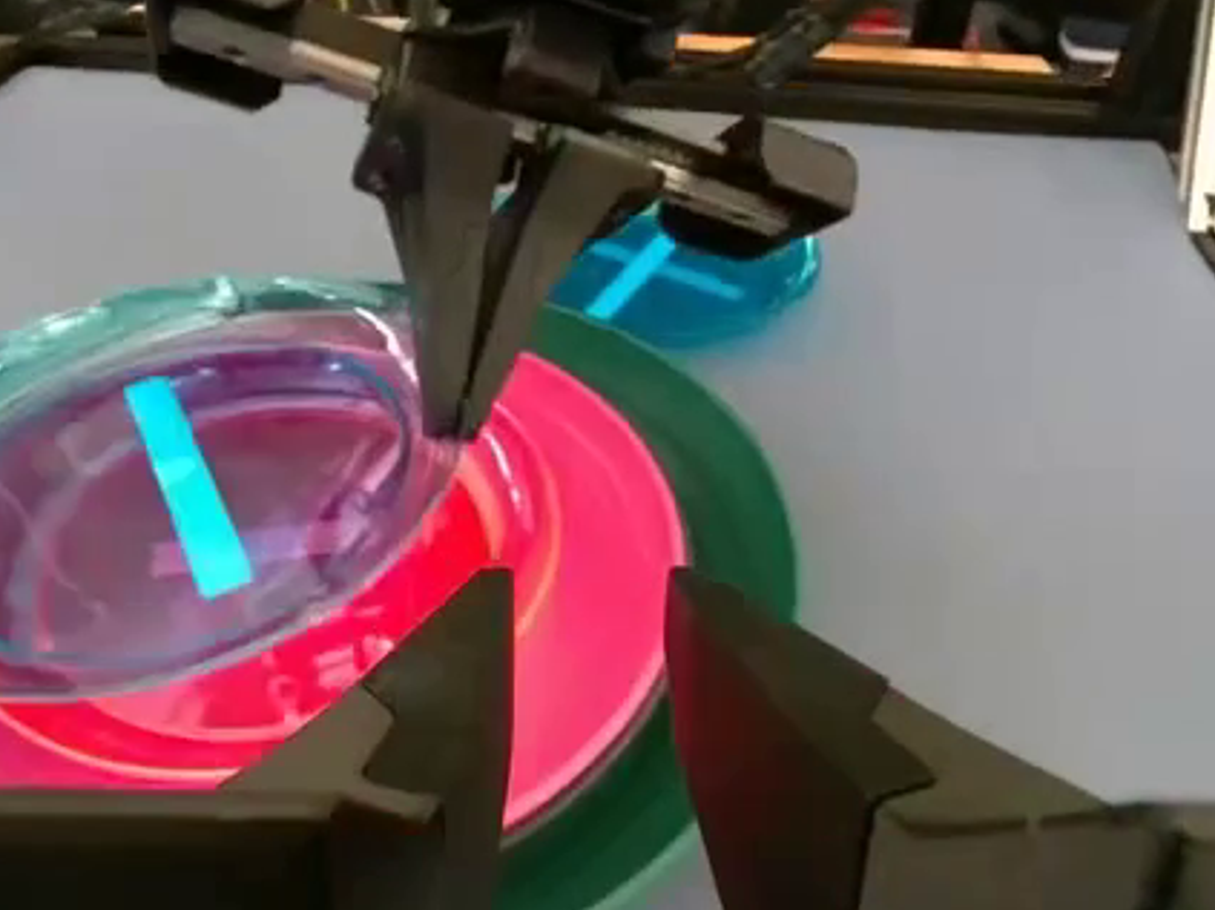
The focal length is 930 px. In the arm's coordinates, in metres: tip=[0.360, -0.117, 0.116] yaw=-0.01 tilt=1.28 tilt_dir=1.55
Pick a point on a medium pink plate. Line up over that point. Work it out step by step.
Medium pink plate: at (575, 503)
Spot straight below the gripper: below the picture
Gap right in the picture ≈ 0.012 m
Gap up in the picture ≈ 0.107 m
Picture right, in the arm's axes = (cos(yaw), sin(yaw)) = (cos(-0.01), sin(-0.01)) = (1.000, -0.010)
Picture up, in the arm's axes = (-sin(yaw), cos(yaw)) = (0.010, 1.000)
Move = gap right · picture right + gap up · picture up = 0.012 · (1.000, -0.010) + 0.107 · (0.010, 1.000) = (0.013, 0.107) m
Target = tip + move = (0.360, -0.117) + (0.013, 0.107) = (0.373, -0.010) m
Distance to move = √(0.013² + 0.107²) = 0.108 m
Lined up to begin with (within 0.02 m)? 0.108 ≥ 0.02, so no
